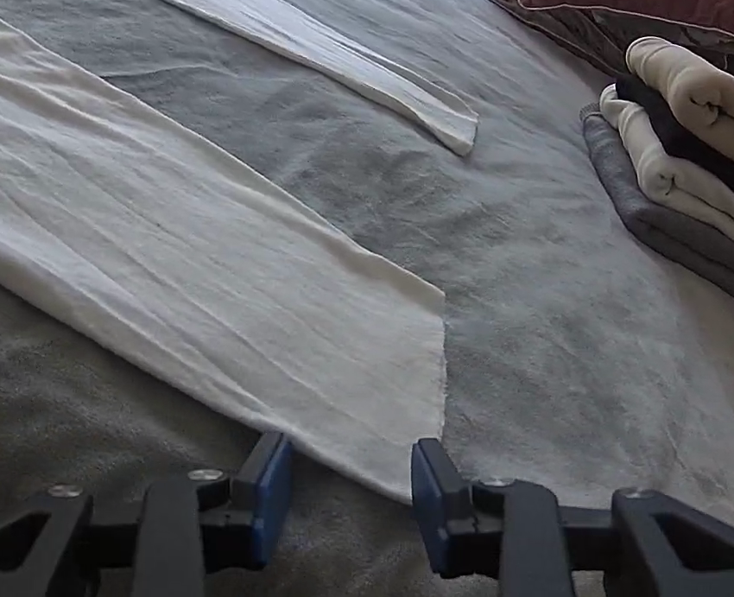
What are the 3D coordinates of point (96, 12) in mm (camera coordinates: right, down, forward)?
(-143, -152, 295)

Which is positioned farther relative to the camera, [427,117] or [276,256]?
[427,117]

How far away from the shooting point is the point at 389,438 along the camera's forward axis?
0.598ft

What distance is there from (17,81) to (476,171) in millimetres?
267

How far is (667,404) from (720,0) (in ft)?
2.43

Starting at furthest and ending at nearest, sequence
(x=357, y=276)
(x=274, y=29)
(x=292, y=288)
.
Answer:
1. (x=274, y=29)
2. (x=357, y=276)
3. (x=292, y=288)

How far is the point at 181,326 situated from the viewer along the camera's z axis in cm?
17.4

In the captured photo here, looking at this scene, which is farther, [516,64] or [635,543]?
[516,64]

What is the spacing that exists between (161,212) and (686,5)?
854 millimetres

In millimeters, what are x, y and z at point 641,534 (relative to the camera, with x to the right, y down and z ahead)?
(36, 31, 76)

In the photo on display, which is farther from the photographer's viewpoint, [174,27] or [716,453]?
[174,27]

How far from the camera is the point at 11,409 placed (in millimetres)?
135

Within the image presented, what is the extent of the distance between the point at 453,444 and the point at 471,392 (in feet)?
0.09

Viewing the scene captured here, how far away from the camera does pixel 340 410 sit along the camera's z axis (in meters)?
0.18

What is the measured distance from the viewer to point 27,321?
0.15 meters

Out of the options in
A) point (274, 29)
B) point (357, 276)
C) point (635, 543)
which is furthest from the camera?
point (274, 29)

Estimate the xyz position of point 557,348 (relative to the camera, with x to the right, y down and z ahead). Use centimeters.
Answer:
(8.1, 2.1, 26.6)

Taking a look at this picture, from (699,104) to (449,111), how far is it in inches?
7.55

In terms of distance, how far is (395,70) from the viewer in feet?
1.46

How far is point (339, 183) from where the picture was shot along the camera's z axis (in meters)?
0.28

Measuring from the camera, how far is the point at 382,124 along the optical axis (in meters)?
0.34

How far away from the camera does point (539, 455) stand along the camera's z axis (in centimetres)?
21.1

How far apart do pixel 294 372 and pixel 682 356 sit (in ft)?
0.81
